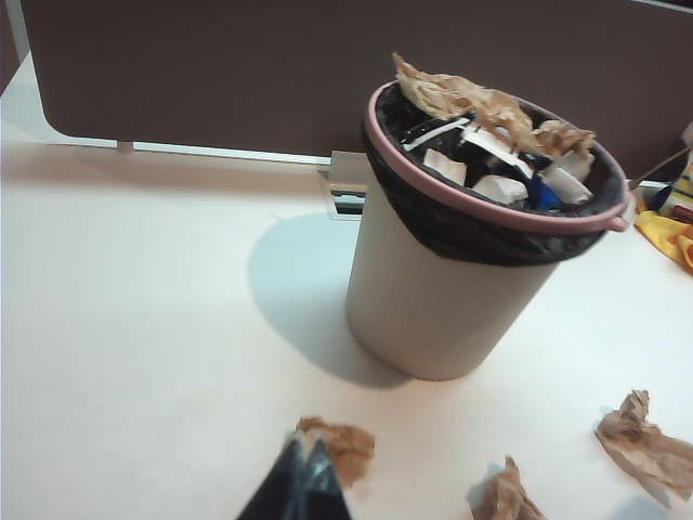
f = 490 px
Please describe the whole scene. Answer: A pale bin with a black liner and a pink rim stands on a white table, filled to the top with rubbish. Three crumpled pieces of brown paper lie on the table in front of it, with the dark tip of a gripper by the leftmost one. A dark panel runs along the back, and something yellow is partly visible at the right edge.
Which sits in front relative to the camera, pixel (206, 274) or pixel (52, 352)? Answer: Depth-wise, of pixel (206, 274) and pixel (52, 352), the nearer is pixel (52, 352).
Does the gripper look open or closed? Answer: Its dark fingertips look closed or nearly closed.
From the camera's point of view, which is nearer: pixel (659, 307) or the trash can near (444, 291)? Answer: Comparing pixel (659, 307) with the trash can near (444, 291), the nearer to the camera is the trash can near (444, 291).
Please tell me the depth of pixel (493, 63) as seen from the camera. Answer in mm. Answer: From the lens, pixel (493, 63) is about 784mm away.
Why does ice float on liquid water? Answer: Ice is less dense than liquid water because its molecules are spaced farther apart when frozen.
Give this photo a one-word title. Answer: Litter
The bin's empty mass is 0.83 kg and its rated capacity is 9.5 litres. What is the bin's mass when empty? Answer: 0.83 kg
